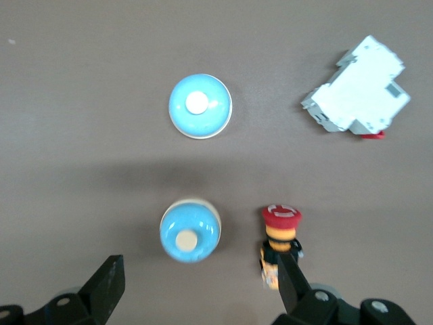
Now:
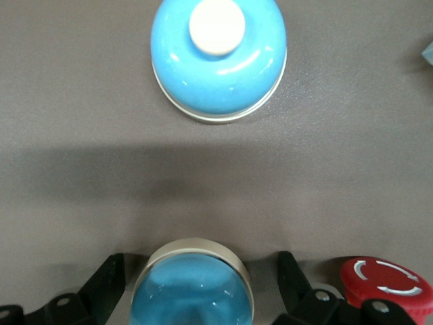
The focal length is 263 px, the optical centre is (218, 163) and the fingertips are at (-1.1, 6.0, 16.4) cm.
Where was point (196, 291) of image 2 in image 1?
[192, 220]
